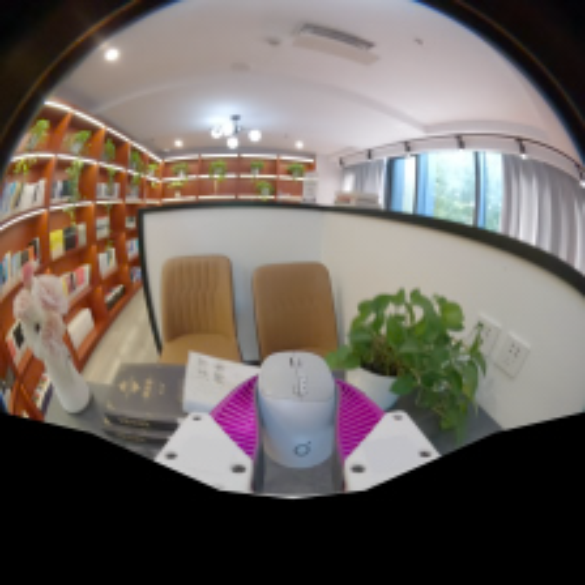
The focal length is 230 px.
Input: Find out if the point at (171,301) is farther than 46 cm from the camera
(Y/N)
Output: Y
